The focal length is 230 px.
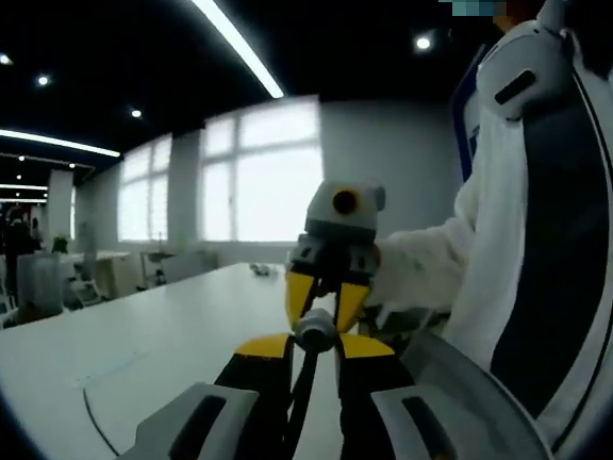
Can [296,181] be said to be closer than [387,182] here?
No

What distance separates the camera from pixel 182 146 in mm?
2852

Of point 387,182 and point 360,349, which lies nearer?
point 360,349

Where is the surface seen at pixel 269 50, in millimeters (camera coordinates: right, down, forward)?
(-398, -1865, 1781)

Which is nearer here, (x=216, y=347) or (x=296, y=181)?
(x=216, y=347)

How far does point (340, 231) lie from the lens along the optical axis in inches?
9.36

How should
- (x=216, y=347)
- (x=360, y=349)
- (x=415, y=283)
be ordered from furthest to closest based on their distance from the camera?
(x=216, y=347)
(x=415, y=283)
(x=360, y=349)

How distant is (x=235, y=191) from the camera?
8.811ft

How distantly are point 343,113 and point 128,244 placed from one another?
161.44 inches

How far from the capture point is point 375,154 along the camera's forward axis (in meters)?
2.269

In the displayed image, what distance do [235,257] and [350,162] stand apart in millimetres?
1767

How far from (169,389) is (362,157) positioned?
2.448 metres

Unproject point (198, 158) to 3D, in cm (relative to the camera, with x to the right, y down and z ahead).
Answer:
(-151.1, -100.2, 278.5)

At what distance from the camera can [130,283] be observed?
8.417ft

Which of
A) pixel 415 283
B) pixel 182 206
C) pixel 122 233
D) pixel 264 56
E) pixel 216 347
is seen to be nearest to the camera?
pixel 415 283

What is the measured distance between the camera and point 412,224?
2195 mm

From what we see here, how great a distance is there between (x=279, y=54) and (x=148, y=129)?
265.7 centimetres

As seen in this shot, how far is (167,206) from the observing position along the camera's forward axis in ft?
9.594

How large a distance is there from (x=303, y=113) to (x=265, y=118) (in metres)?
0.496

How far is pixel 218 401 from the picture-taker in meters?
0.047

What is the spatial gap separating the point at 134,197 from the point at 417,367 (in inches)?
172.03

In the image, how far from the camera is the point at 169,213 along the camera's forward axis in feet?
9.562

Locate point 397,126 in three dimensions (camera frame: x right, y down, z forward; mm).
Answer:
(1009, -1167, 2192)
